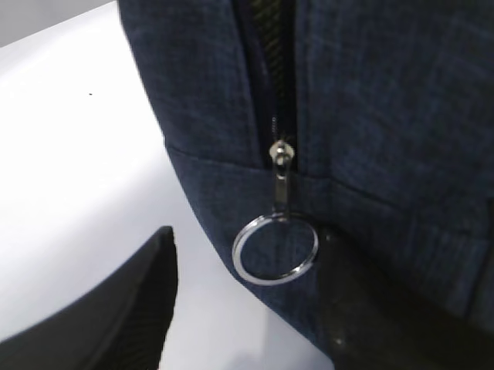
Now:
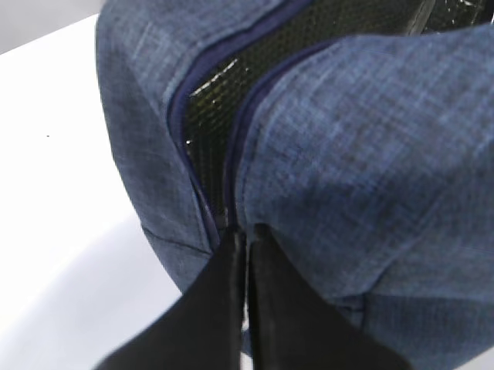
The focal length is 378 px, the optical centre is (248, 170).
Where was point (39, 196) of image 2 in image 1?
[72, 149]
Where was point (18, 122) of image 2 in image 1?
[59, 83]
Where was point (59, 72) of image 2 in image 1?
[103, 38]
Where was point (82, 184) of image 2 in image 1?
[116, 137]
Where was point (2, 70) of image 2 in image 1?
[49, 39]
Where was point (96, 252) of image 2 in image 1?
[126, 202]
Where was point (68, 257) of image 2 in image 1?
[96, 206]
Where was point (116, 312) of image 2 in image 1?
hidden
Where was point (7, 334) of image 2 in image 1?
[23, 283]
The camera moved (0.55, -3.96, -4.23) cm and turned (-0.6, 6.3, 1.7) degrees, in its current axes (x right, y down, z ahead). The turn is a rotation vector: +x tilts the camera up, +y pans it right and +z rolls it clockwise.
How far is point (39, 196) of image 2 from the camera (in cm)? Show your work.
In image 1: (72, 149)
Lens distortion: small
Without the rotation = (72, 149) rotated by (0.6, -6.3, -1.7) degrees = (18, 150)
Parallax in y = 150 - 196 = -46 px
Pixels from centre = 150 - 170 = -20 px
Depth = (focal length * move down - pixels from centre * move ahead) / parallax = (378 * (-3.96) - (-20) * (-4.23)) / (-46) = (-1496.88 - 84.6) / (-46) = -1581.48 / (-46) = 34.4 cm
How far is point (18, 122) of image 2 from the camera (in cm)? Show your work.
In image 1: (59, 83)
Lens distortion: small
Without the rotation = (59, 83) rotated by (0.6, -6.3, -1.7) degrees = (0, 80)
Parallax in y = 80 - 122 = -42 px
Pixels from centre = 80 - 170 = -90 px
Depth = (focal length * move down - pixels from centre * move ahead) / parallax = (378 * (-3.96) - (-90) * (-4.23)) / (-42) = (-1496.88 - 380.7) / (-42) = -1877.58 / (-42) = 44.7 cm
